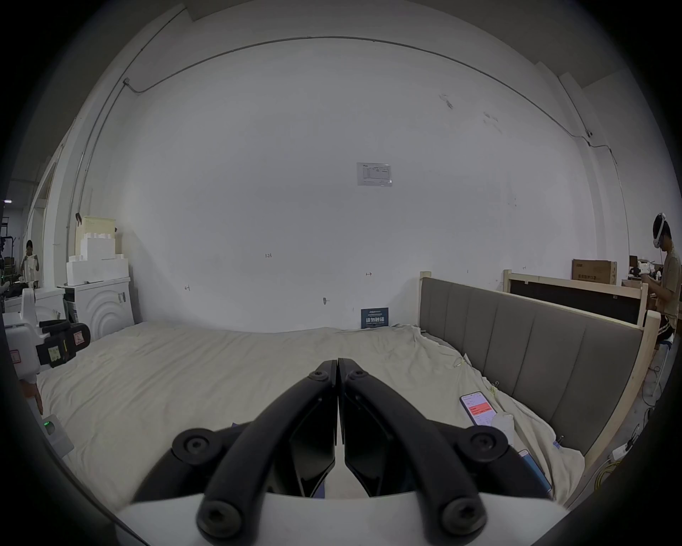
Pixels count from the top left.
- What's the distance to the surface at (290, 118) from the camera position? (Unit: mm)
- The surface at (290, 118) has a depth from the camera of 1111 millimeters.
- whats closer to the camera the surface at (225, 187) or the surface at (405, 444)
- Of the surface at (225, 187) and the surface at (405, 444), the camera is closer to the surface at (405, 444).
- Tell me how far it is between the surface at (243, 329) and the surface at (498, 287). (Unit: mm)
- As the crow flies, the surface at (243, 329) to the surface at (498, 287) is 1919 millimeters.
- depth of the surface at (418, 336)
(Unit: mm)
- From where the picture was taken, the surface at (418, 336) is about 920 millimeters away.
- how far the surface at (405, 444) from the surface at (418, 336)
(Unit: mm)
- In the real scene, the surface at (405, 444) and the surface at (418, 336) are separated by 985 millimeters, point to point.
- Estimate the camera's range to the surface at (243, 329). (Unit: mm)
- The estimated depth of the surface at (243, 329) from the camera is 1194 millimeters.
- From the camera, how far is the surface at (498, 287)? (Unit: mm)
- The range from the camera to the surface at (498, 287) is 1298 millimeters.
